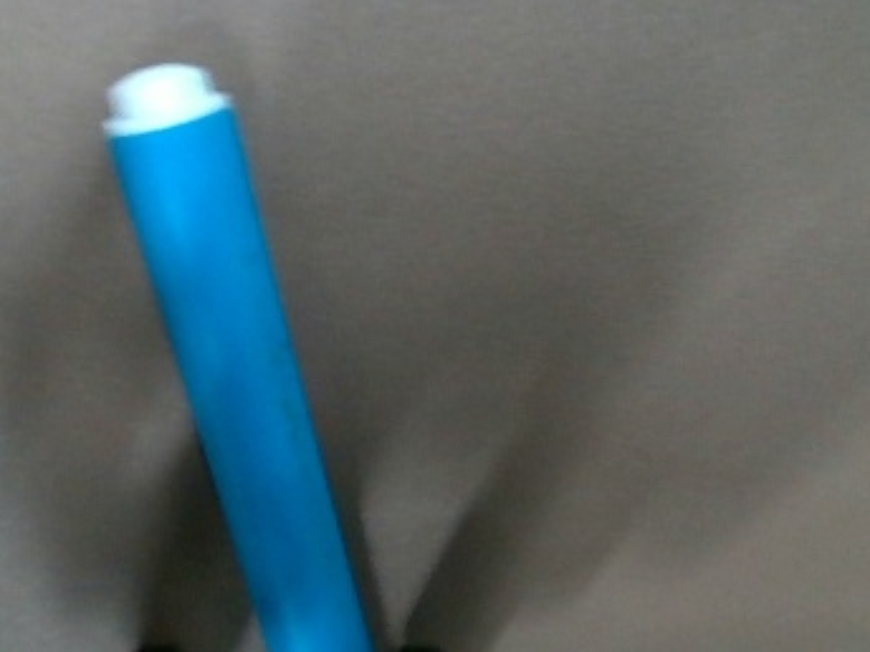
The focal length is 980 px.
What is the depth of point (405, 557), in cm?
15.2
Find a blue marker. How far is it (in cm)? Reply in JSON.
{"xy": [175, 130], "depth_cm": 11.3}
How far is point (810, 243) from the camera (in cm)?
14.0
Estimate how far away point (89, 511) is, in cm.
14.6
